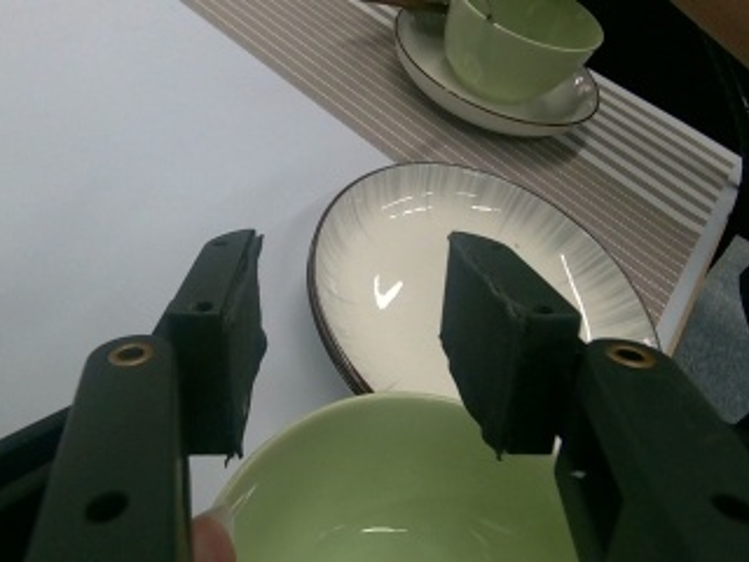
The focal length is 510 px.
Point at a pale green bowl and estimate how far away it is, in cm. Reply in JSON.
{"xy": [518, 52], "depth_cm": 36.2}
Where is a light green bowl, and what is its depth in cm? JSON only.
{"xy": [378, 485], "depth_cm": 15.8}
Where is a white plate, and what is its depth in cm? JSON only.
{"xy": [394, 214], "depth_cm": 29.1}
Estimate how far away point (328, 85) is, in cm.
39.1
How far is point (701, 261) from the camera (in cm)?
37.2
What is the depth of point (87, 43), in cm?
35.7
